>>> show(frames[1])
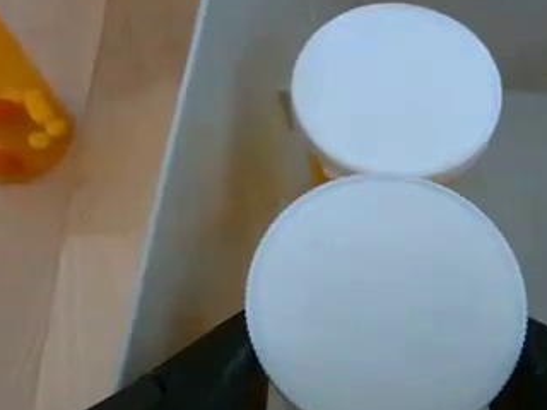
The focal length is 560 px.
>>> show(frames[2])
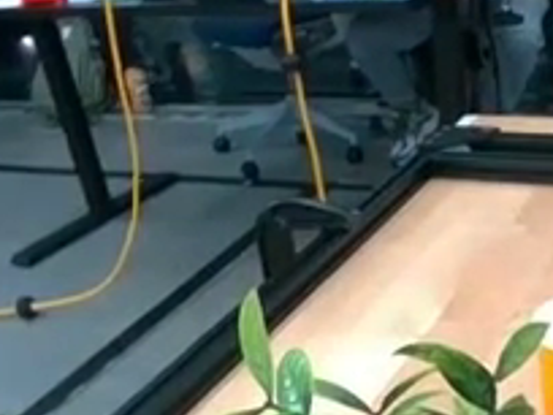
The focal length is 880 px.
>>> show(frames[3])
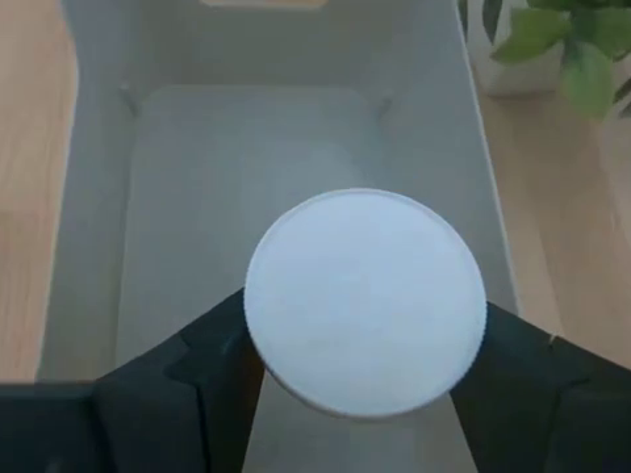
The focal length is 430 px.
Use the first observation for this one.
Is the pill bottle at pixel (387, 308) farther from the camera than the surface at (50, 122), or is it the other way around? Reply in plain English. Given the pill bottle at pixel (387, 308) and the surface at (50, 122), the farther one from the lens is the surface at (50, 122).
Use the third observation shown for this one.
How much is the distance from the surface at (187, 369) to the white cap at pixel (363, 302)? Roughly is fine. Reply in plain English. The white cap at pixel (363, 302) lies at a distance from the surface at (187, 369) of about 3 cm.
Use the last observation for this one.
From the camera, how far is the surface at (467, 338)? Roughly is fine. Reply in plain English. The depth of the surface at (467, 338) is 8 cm.
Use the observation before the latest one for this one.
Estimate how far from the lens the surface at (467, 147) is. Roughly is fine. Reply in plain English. Seen from the camera, the surface at (467, 147) lies at a depth of 74 cm.
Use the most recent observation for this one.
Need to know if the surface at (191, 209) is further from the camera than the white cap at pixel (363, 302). yes
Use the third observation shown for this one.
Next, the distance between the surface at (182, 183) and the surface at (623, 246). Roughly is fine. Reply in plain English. The real-world distance between the surface at (182, 183) and the surface at (623, 246) is approximately 23 cm.
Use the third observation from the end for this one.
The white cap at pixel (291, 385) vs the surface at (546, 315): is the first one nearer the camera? yes
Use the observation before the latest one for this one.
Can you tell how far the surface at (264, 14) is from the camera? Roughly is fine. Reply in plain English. The surface at (264, 14) has a depth from the camera of 184 cm.
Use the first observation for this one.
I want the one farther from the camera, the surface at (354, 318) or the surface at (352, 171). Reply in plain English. Depth comparison of the surface at (354, 318) and the surface at (352, 171): the farther is the surface at (352, 171).
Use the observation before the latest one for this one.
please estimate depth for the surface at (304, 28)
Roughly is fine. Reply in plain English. The surface at (304, 28) lies at roughly 205 cm from the camera.
